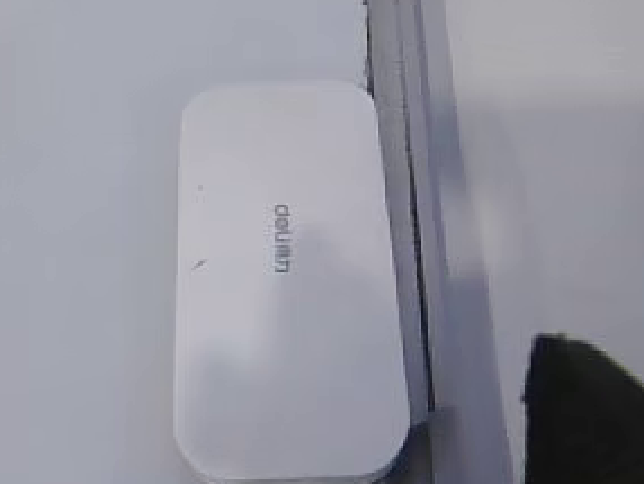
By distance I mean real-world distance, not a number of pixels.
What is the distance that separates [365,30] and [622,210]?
11.0 centimetres

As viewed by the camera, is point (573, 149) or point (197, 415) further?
point (573, 149)

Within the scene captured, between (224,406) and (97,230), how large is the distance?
0.09m

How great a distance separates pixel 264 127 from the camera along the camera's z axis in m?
0.35

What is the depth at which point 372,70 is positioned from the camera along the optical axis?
15.26 inches

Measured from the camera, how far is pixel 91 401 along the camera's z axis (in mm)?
321

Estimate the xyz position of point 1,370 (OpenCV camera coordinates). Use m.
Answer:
(-0.096, 0.038, 0.327)

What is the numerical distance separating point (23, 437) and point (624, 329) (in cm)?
18.0

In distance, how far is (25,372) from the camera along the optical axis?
1.071 feet

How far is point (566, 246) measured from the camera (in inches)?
14.05

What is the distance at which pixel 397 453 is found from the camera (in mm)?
287

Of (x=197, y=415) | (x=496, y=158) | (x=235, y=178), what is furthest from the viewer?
(x=496, y=158)

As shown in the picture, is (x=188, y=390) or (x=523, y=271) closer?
(x=188, y=390)

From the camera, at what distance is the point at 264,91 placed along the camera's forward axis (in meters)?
0.36

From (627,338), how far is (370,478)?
0.10 meters

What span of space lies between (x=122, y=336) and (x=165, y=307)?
0.02m

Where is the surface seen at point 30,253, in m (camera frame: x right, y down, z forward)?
(-0.093, 0.004, 0.349)

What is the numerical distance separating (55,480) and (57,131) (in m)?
0.12

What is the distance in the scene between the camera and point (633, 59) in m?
0.40

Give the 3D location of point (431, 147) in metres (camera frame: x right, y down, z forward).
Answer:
(0.036, -0.032, 0.372)

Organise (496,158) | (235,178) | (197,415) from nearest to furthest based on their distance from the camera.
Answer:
(197,415) → (235,178) → (496,158)

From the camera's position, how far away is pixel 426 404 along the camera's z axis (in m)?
0.32

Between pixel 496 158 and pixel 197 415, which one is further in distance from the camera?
pixel 496 158
